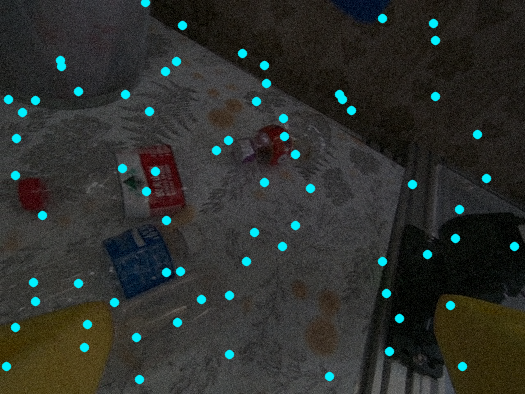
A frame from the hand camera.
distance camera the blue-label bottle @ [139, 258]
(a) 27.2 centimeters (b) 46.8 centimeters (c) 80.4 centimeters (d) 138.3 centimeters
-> a
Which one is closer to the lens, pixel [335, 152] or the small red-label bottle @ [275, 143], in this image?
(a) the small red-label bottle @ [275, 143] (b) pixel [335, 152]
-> a
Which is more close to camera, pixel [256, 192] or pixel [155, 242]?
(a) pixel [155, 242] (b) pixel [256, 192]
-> a
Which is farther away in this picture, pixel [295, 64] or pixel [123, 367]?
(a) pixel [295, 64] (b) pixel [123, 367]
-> a
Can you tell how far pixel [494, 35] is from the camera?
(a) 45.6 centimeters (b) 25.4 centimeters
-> a
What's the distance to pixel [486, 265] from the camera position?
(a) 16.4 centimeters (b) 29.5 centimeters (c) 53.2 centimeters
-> b
